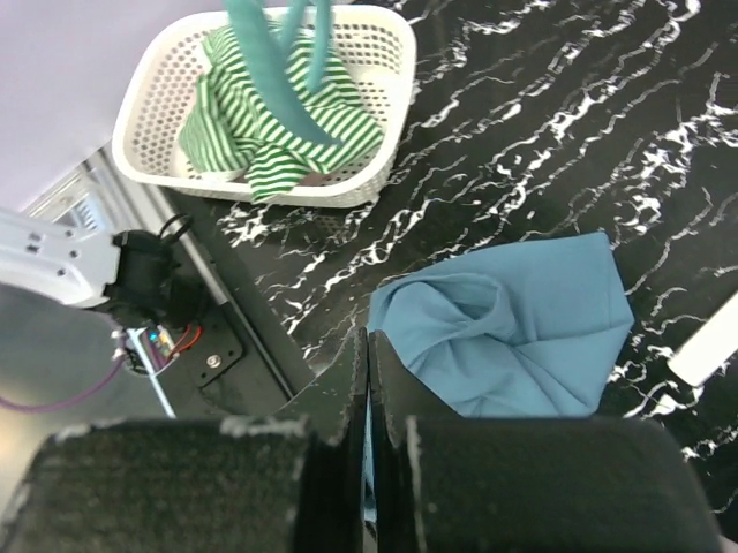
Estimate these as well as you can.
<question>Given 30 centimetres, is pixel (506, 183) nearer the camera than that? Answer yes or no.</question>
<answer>No.</answer>
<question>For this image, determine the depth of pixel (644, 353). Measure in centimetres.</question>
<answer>42 centimetres.</answer>
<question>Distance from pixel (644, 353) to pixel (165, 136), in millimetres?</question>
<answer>621 millimetres.</answer>
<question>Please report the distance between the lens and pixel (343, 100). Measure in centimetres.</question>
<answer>51 centimetres.</answer>
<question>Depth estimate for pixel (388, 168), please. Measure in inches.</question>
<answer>19 inches.</answer>
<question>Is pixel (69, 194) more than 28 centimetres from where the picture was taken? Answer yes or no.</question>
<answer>Yes.</answer>
